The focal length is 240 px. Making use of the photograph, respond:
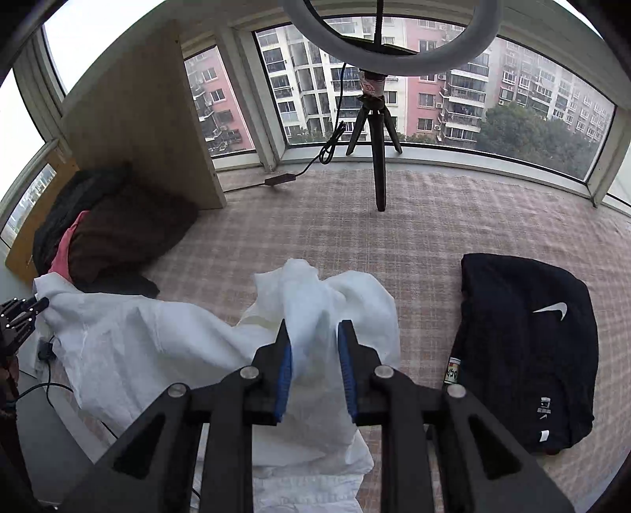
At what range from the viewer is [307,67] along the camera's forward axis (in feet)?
1.151

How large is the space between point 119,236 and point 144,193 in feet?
0.408

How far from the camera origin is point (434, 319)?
10.81 inches

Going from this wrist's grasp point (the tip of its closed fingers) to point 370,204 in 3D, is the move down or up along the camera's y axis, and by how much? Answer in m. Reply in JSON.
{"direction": "up", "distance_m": 0.134}

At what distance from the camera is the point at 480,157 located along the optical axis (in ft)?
1.334

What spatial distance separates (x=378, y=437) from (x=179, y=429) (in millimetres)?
244

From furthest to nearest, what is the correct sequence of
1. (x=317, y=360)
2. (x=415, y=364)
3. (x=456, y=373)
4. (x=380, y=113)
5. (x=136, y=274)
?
(x=136, y=274) → (x=380, y=113) → (x=415, y=364) → (x=456, y=373) → (x=317, y=360)

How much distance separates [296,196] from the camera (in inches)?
17.43

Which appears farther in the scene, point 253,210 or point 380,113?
point 253,210

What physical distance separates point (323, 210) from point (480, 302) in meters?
0.285

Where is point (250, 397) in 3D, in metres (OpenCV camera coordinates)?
(-0.022, 0.044, 0.068)

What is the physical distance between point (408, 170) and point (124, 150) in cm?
64.4

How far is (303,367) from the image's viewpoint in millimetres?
112

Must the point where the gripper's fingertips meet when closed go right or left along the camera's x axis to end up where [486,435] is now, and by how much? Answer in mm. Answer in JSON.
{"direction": "right", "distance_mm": 48}

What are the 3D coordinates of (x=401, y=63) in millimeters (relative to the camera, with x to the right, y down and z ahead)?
(100, -233, 200)

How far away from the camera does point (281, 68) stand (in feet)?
1.165

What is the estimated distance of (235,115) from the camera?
43.8cm

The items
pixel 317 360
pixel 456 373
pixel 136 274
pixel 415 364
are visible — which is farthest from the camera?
pixel 136 274

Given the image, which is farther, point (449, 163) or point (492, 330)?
point (449, 163)

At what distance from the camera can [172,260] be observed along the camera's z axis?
416 mm

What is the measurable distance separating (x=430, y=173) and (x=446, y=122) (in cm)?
12.9

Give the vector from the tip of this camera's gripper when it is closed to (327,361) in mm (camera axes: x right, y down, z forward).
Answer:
(5, 15, -12)

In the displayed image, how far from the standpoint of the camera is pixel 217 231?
43.2 cm

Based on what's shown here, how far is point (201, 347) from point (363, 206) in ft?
1.133

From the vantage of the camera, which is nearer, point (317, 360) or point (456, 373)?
point (317, 360)

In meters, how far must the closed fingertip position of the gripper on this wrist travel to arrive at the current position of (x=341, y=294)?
0.023

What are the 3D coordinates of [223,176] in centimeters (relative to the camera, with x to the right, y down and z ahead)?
(-22.9, -21.0, 53.8)
